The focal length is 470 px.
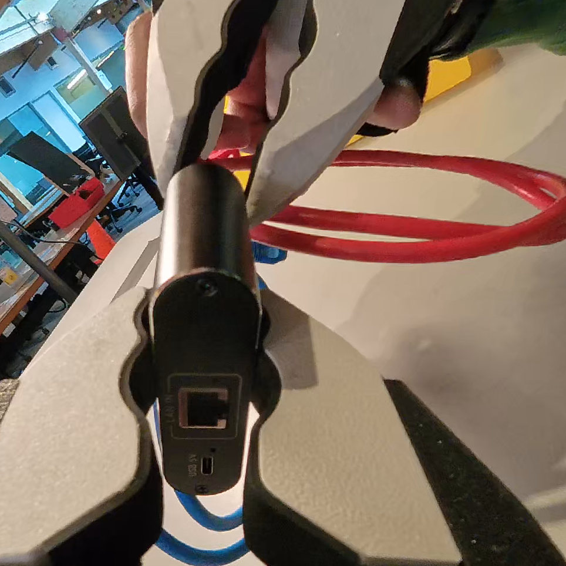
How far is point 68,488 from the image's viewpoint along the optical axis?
6.4 cm

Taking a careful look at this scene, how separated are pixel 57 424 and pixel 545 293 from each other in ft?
0.73

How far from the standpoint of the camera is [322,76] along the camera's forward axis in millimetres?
145

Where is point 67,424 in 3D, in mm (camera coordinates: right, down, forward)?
(-38, 25, 75)

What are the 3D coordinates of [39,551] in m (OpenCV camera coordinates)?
(-0.032, 0.035, 0.054)

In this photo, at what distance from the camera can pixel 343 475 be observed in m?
0.07

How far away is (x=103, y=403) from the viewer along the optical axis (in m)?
0.08

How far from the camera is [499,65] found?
458 millimetres

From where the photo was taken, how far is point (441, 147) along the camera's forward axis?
40.6 cm

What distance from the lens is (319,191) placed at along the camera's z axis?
478 mm

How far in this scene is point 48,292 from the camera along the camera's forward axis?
204.6 centimetres

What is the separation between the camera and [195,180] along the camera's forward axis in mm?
116

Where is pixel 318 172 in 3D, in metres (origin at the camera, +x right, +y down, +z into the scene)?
(0.008, -0.031, 0.146)
